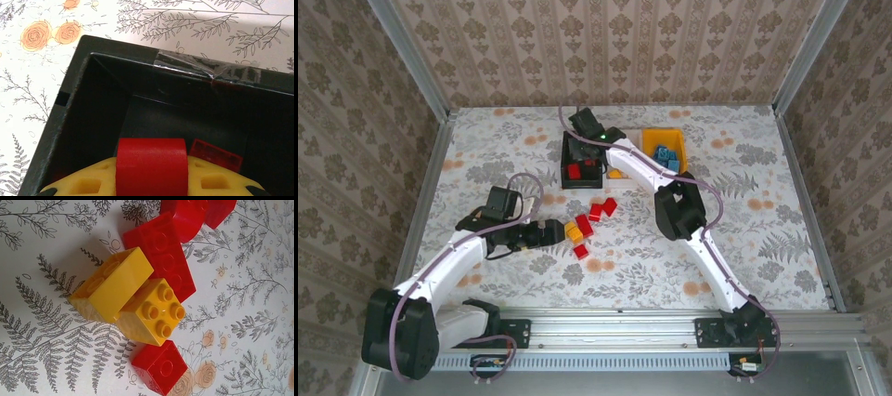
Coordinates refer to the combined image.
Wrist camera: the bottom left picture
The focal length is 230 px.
Quick question, how long is the smooth-faced yellow brick seen at (111, 282), in centimeters? Number only. 5.5
distance camera the smooth-faced yellow brick seen at (111, 282)
Use centimeters. Number only. 13.4
Tell me which of the four-stud yellow brick seen at (151, 311) and the longer red brick seen at (162, 250) is more distant from the lens. longer red brick
The small red brick seen at (164, 367) — depth, in centimeters? Number only. 17.6
